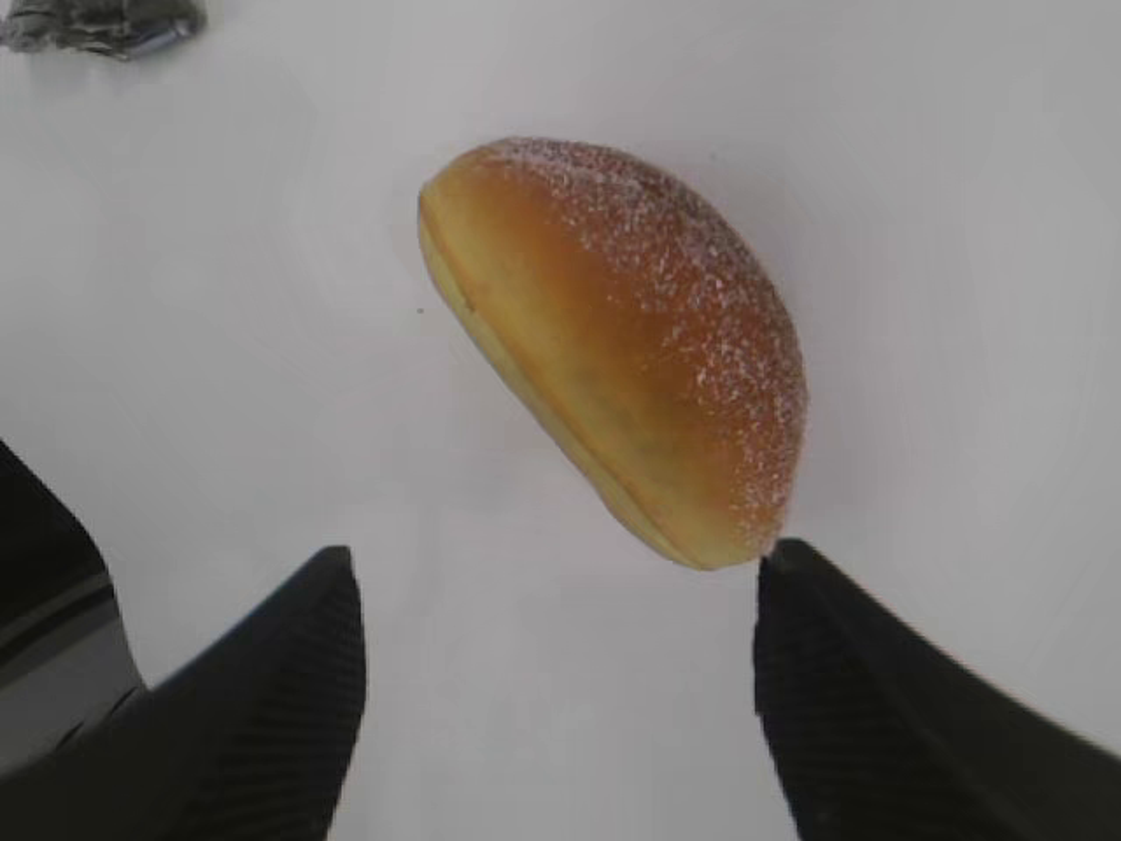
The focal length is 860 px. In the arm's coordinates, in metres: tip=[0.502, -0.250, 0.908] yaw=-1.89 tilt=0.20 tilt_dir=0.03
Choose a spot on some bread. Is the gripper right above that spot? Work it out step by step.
Bread: at (631, 335)
Where the gripper would land: (571, 435)
Error right in the picture ≈ 0.012 m
Error up in the picture ≈ 0.023 m
Picture right, in the arm's axes = (cos(yaw), sin(yaw)) = (cos(-1.89), sin(-1.89)) = (-0.314, -0.949)
Picture up, in the arm's axes = (-sin(yaw), cos(yaw)) = (0.949, -0.314)
Move = error right × picture right + error up × picture up = 0.012 × (-0.314, -0.949) + 0.023 × (0.949, -0.314) = (0.018, -0.019) m
Target = tip + move = (0.502, -0.250) + (0.018, -0.019) = (0.520, -0.269) m
Distance to move = √(0.018² + (-0.019)²) = 0.026 m
Lined up (within 0.02 m)? 0.026 ≥ 0.02, so no
